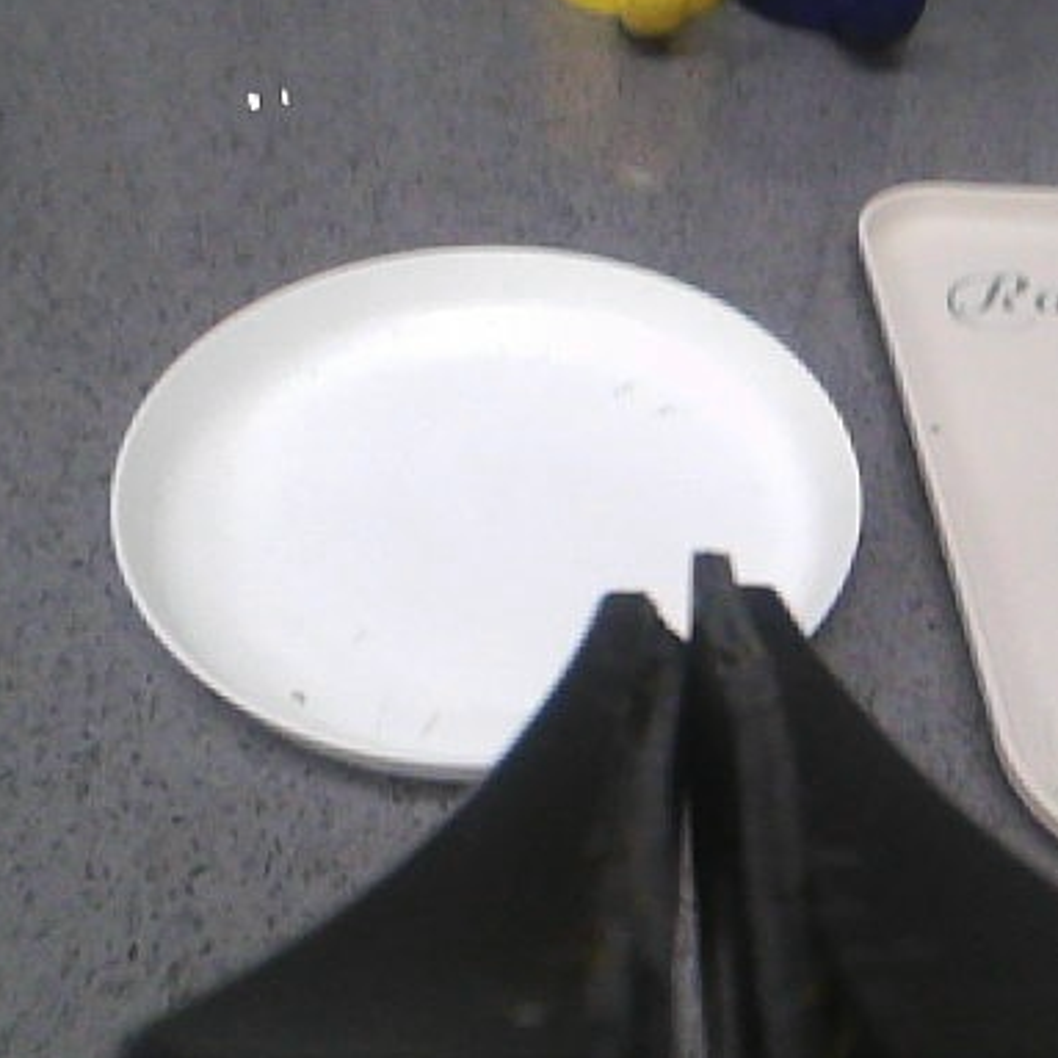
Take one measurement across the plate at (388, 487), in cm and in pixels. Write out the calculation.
Real size ≈ 18.3 cm
Edges: (157, 630), (788, 351)
Size in the image = √((788 - 157)² + (630 - 351)²) = 690 px
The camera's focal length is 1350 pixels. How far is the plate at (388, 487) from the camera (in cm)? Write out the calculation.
Depth = focal length × real size / size in the image = 1350 × 18.3 / 690 = 35.8 cm
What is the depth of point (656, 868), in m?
0.08
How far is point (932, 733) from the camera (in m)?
0.32
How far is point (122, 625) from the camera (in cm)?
31.8
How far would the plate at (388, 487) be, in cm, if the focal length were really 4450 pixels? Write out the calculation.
Depth = focal length × real size / size in the image = 4450 × 18.3 / 690 = 118.0 cm
